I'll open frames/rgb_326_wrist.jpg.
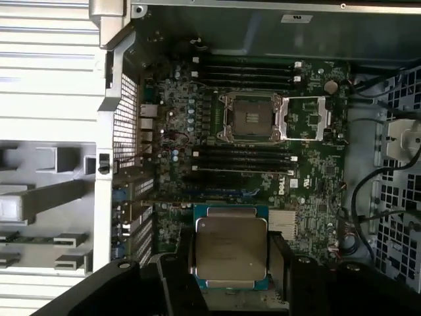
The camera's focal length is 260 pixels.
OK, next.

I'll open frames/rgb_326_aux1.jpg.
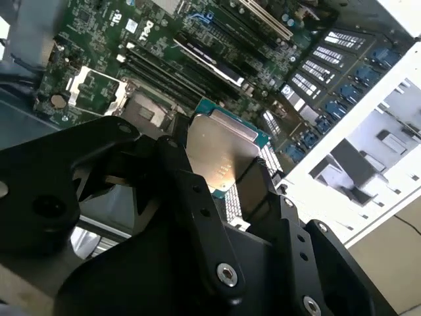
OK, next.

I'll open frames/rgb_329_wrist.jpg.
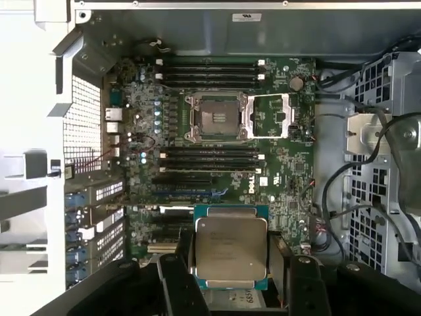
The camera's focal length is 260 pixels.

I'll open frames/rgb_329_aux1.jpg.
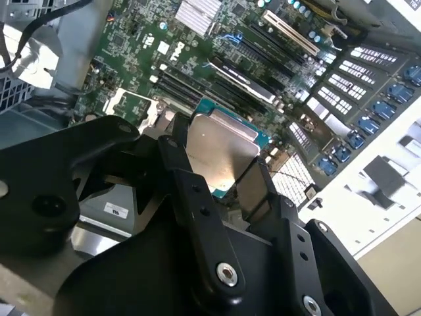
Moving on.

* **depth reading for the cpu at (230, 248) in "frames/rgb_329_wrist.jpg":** 16 cm
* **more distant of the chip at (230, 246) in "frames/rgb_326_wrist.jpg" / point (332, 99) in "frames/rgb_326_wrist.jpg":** Point (332, 99) in "frames/rgb_326_wrist.jpg"
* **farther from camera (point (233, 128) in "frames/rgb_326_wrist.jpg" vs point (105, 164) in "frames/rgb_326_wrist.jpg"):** Point (233, 128) in "frames/rgb_326_wrist.jpg"
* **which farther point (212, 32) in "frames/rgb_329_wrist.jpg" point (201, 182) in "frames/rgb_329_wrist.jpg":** Point (201, 182) in "frames/rgb_329_wrist.jpg"
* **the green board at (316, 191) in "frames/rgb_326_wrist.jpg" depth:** 40 cm
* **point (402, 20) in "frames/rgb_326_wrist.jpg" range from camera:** 25 cm
